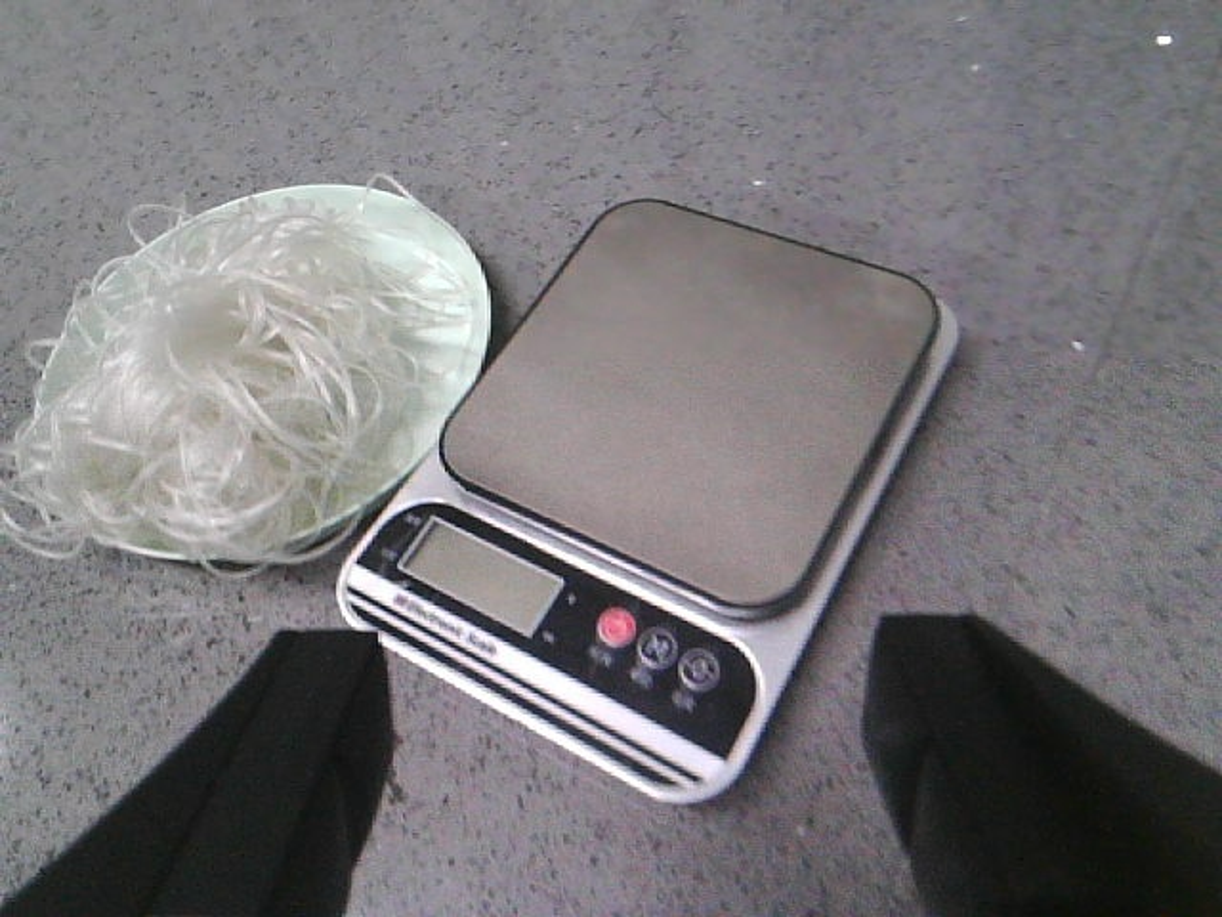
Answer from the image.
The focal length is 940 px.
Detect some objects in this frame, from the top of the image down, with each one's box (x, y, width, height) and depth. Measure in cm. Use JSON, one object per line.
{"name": "pale green plate", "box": [36, 185, 455, 375], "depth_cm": 37.5}
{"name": "white noodle pile", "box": [0, 199, 474, 366], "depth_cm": 31.4}
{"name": "silver digital kitchen scale", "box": [338, 201, 619, 601], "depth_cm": 29.6}

